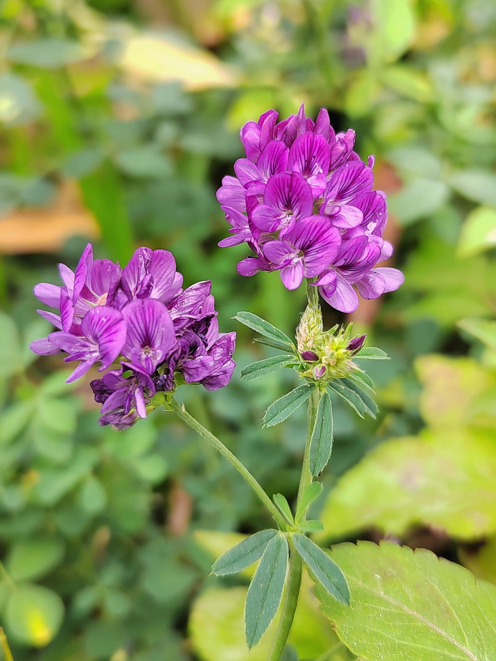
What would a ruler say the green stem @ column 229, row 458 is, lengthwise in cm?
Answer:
About 2.5 cm
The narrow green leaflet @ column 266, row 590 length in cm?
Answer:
About 1.7 cm
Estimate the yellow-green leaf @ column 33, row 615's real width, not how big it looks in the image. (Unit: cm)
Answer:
About 1.1 cm
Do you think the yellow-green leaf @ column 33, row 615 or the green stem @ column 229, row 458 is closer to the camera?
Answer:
The green stem
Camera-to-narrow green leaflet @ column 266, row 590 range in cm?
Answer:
About 13.1 cm
